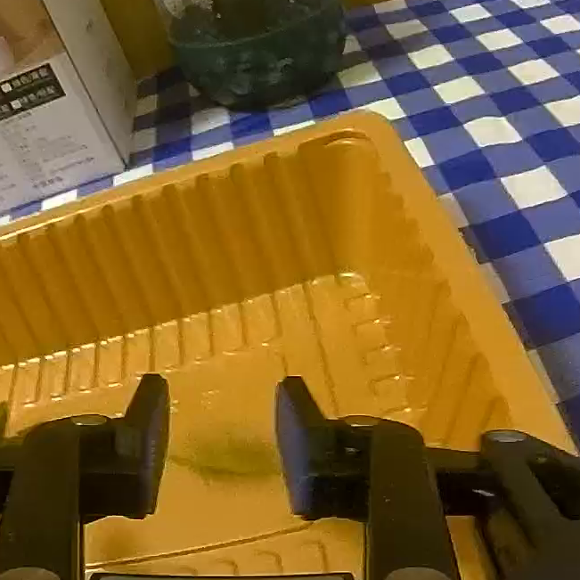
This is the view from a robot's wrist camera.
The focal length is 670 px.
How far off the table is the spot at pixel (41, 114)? 5.5 centimetres
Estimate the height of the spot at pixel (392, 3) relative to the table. 0.0 centimetres
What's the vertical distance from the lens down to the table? 21.1 centimetres
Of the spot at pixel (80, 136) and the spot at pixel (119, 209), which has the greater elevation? The spot at pixel (119, 209)
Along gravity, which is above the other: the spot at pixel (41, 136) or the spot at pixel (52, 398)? The spot at pixel (41, 136)
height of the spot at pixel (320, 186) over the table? 4.2 centimetres
